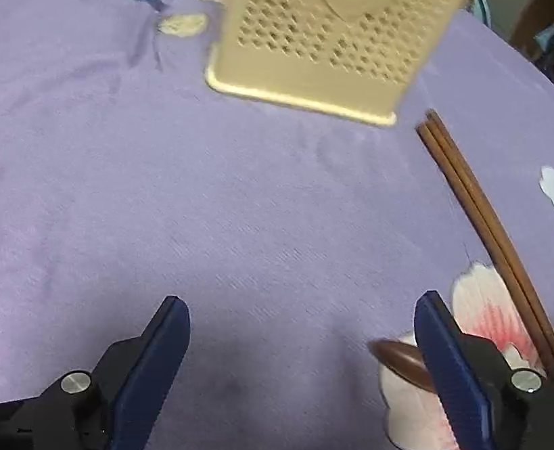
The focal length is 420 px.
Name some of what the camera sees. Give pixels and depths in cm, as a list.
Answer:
- purple flowered tablecloth (32, 178): 17.5 cm
- cream perforated utensil holder (343, 9): 20.3 cm

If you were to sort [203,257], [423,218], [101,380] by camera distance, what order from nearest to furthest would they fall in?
[101,380], [203,257], [423,218]

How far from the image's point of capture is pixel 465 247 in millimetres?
224

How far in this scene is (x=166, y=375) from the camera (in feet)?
0.318

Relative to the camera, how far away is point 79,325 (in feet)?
0.474

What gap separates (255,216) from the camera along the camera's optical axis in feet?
0.652

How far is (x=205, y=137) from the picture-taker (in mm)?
221

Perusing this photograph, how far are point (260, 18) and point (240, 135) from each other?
68mm

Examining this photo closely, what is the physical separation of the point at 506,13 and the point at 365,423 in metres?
1.273

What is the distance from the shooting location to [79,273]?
15.7 cm

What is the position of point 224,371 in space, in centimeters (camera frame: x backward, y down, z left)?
(-15.1, 5.6, 2.0)

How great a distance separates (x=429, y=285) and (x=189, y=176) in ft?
0.437

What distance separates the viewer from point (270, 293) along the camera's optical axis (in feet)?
0.579

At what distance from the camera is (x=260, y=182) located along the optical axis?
0.696 feet

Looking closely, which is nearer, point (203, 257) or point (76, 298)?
point (76, 298)

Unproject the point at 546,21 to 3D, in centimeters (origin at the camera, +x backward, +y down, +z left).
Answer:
(-86.1, -54.7, -73.6)

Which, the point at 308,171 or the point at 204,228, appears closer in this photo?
the point at 204,228

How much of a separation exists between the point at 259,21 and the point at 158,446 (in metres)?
0.212
